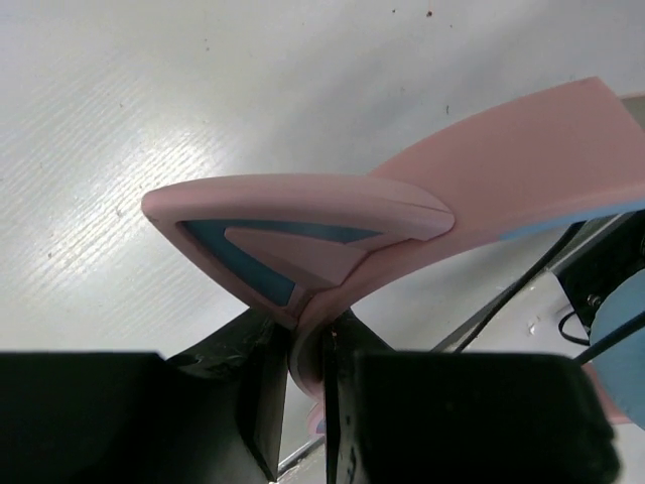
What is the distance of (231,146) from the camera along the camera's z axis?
27.5 cm

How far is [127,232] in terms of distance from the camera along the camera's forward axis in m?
0.277

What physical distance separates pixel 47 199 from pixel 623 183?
305 mm

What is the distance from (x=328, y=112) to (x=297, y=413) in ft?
0.825

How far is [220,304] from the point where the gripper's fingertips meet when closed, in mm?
173

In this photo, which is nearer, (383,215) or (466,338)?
(383,215)

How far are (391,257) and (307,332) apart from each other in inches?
1.42

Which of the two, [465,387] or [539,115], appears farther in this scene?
[539,115]

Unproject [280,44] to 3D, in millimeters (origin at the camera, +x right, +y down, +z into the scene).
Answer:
(-28, -134, 263)

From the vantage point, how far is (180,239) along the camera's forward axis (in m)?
0.076

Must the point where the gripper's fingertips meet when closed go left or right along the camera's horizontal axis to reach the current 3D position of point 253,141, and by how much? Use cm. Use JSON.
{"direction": "left", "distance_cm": 4.2}

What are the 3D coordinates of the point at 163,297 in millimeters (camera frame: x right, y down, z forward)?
(-119, 39, 295)

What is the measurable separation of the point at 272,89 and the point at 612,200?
0.796 ft

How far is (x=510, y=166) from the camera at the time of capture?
7.2 cm

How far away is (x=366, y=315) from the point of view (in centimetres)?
33.2

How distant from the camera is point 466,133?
79 millimetres

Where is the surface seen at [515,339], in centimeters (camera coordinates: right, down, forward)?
(17.8, 8.6, 36.3)

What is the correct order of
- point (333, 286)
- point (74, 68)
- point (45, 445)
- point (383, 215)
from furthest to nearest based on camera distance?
1. point (74, 68)
2. point (333, 286)
3. point (383, 215)
4. point (45, 445)

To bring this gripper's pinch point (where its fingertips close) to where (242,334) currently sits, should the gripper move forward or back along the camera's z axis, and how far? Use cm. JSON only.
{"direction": "back", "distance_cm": 5.7}

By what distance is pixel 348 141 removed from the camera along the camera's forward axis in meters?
0.290

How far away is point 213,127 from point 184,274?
0.355ft

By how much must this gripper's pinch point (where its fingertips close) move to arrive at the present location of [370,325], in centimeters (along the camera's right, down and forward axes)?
(4.6, 5.1, 18.6)

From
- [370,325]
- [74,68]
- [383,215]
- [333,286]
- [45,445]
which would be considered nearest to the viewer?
[45,445]

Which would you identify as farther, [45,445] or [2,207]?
[2,207]

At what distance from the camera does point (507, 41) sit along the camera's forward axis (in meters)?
0.292

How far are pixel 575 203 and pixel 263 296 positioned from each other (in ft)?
0.219

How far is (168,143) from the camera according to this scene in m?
0.267
